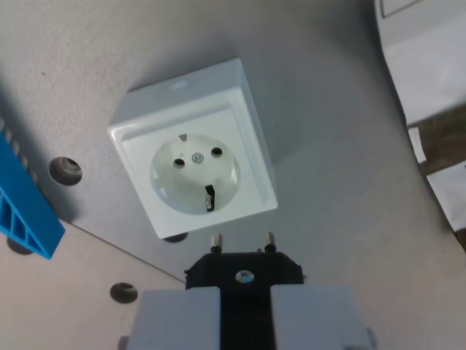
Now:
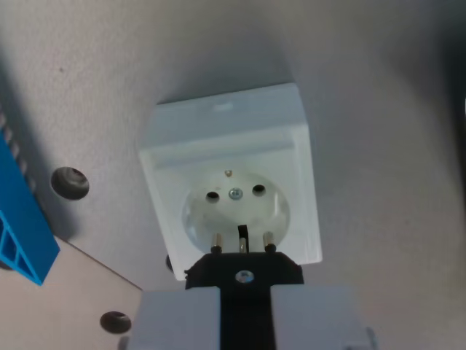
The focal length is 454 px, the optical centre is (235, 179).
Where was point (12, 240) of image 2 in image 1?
[21, 221]
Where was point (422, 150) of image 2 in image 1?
[363, 103]
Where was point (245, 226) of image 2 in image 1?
[210, 186]
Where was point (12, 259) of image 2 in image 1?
[23, 238]
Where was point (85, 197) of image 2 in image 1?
[80, 182]
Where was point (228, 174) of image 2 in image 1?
[183, 138]
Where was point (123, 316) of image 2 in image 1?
[130, 287]
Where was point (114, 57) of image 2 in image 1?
[85, 56]
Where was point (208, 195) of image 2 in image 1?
[175, 162]
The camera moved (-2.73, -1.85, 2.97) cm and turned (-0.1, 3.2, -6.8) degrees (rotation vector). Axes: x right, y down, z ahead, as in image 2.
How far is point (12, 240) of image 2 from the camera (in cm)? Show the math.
Same point in image 1: (21, 221)
Lens distortion: small
Corrected for the turn = (21, 221) rotated by (0.1, -3.2, 6.8) degrees = (-14, 194)
Parallax in y = 194 − 240 = -46 px
Pixels from centre = 194 − 179 = 15 px
Depth = (focal length × move down − pixels from centre × move ahead) / parallax = (454 × (-1.85) − 15 × 2.97) / (-46) = (-839.9 − 44.55) / (-46) = -884.45 / (-46) = 19.2 cm
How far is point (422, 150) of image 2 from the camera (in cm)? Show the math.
Same point in image 1: (363, 103)
Lens distortion: small
Corrected for the turn = (363, 103) rotated by (0.1, -3.2, 6.8) degrees = (344, 117)
Parallax in x = 344 − 422 = -78 px
Pixels from centre = 344 − 235 = 109 px
Depth = (focal length × move right − pixels from centre × move ahead) / parallax = (454 × (-2.73) − 109 × 2.97) / (-78) = (-1239.42 − 323.73) / (-78) = -1563.15 / (-78) = 20.0 cm
